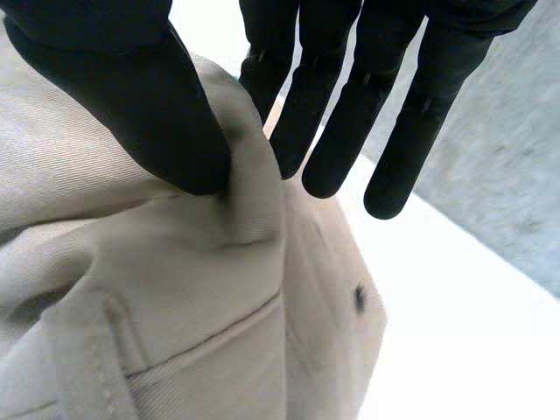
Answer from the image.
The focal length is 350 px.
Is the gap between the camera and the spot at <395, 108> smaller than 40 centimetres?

No.

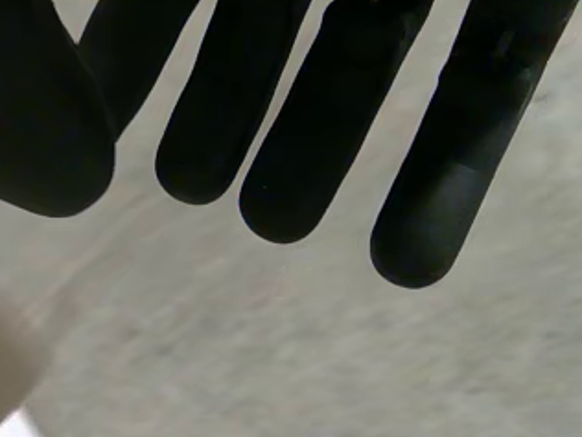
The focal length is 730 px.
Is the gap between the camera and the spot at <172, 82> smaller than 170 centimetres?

Yes.

